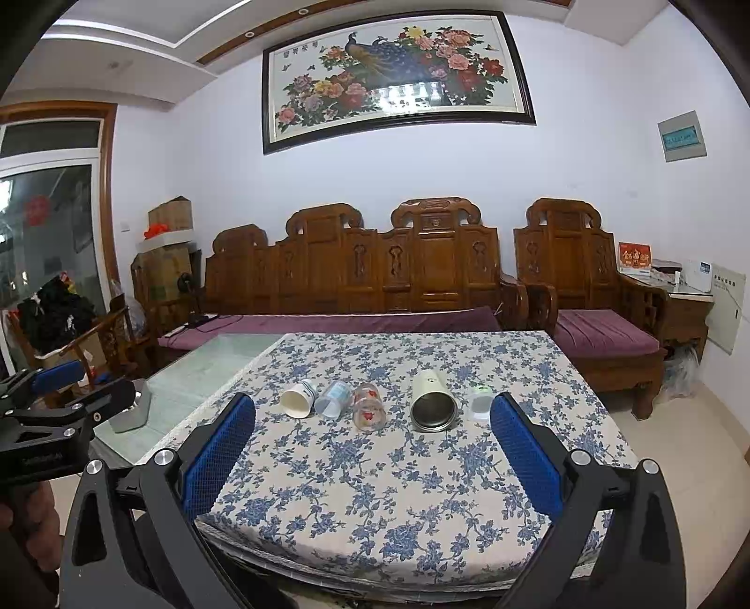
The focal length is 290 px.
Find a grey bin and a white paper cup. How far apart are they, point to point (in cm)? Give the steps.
Grey bin: at (134, 417), depth ≈ 52.8 cm
White paper cup: at (298, 400), depth ≈ 59.4 cm
Offset in the image plane ≈ 47.2 cm
Depth offset = 59.4 - 52.8 = 6.6 cm
Total distance = √(offset in the image plane² + depth offset²) = √(47.2² + 6.6²) = 47.7 cm
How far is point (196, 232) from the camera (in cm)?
204.8
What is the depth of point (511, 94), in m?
1.232
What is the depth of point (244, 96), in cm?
161.0
